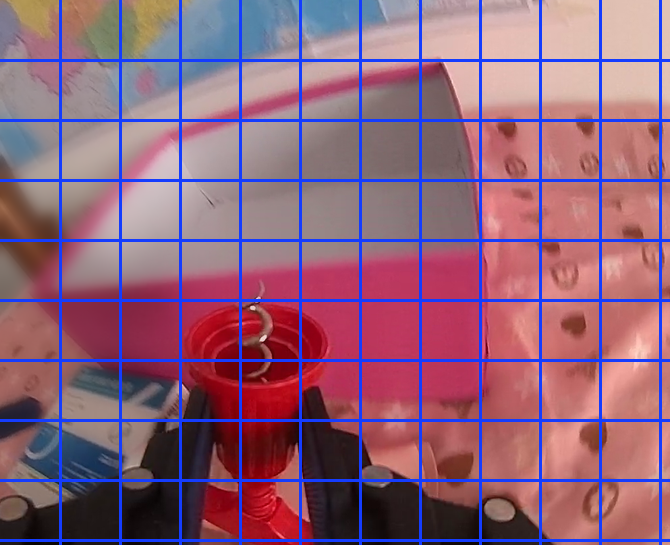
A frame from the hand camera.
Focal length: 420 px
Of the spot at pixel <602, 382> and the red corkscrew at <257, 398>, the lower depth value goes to the red corkscrew at <257, 398>.
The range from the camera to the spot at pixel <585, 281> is 245 millimeters.
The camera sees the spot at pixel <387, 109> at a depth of 348 millimeters.
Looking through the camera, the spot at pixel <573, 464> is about 165 millimeters away.
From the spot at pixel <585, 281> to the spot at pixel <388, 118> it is 215 millimeters.
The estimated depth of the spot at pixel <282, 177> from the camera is 423 millimeters.
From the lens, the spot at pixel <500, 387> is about 212 millimeters away.
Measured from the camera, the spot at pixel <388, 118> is 354 millimeters away.
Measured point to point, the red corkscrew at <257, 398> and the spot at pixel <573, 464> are 168 millimeters apart.
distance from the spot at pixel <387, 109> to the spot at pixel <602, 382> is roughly 273 millimeters
